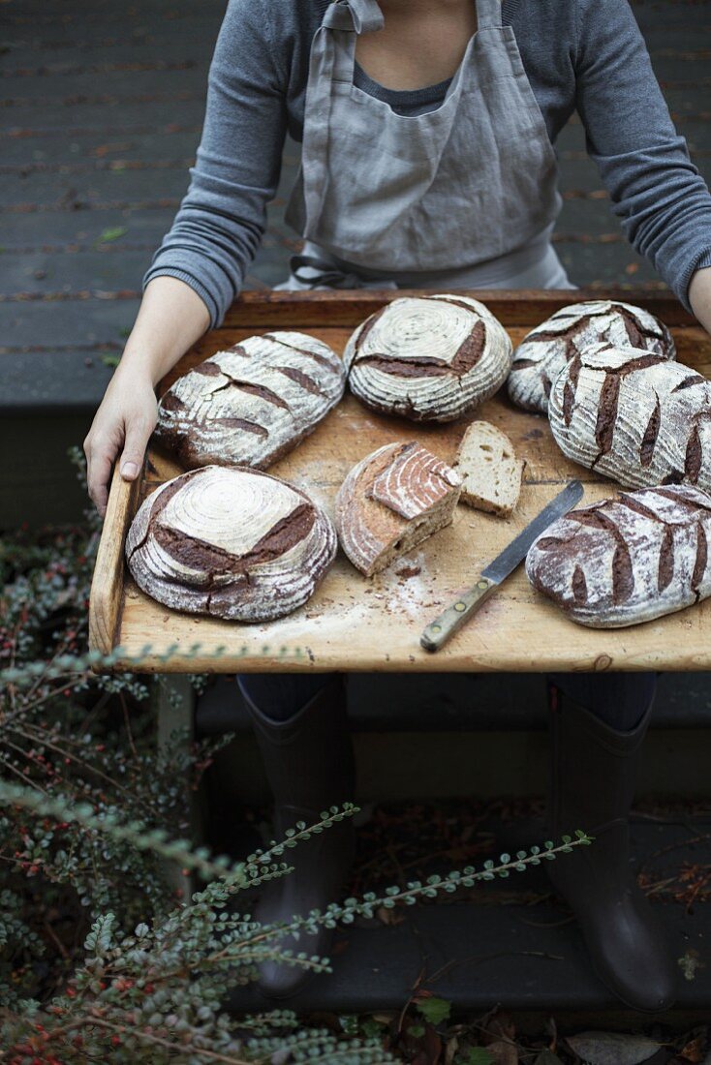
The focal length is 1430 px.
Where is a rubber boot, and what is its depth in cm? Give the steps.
Location: (607, 858)
Opposite edges: (553, 684), (639, 1008)
Apparent size = √((639 - 553)² + (1008 - 684)²) = 335 px
Real size ≈ 39.3 cm
Distance from the camera = focal length × real size / apparent size = 1430 × 39.3 / 335 = 167.8 cm
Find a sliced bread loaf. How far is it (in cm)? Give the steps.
Location: (393, 503)
Opposite edges: (346, 553), (437, 458)
Apparent size = √((437 - 346)² + (553 - 458)²) = 132 px
Real size ≈ 13.4 cm
Distance from the camera = focal length × real size / apparent size = 1430 × 13.4 / 132 = 145.2 cm
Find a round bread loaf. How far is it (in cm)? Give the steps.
Location: (231, 544)
Opposite edges: (126, 540), (335, 551)
Apparent size = √((335 - 126)² + (551 - 540)²) = 209 px
Real size ≈ 20.5 cm
Distance from the camera = focal length × real size / apparent size = 1430 × 20.5 / 209 = 140.3 cm
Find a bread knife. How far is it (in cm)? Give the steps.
Location: (497, 570)
Opposite edges: (424, 649), (580, 485)
Apparent size = √((580 - 424)² + (649 - 485)²) = 226 px
Real size ≈ 22.5 cm
Distance from the camera = focal length × real size / apparent size = 1430 × 22.5 / 226 = 142.4 cm
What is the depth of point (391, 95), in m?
1.731
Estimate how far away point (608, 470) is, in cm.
151.9
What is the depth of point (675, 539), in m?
1.376
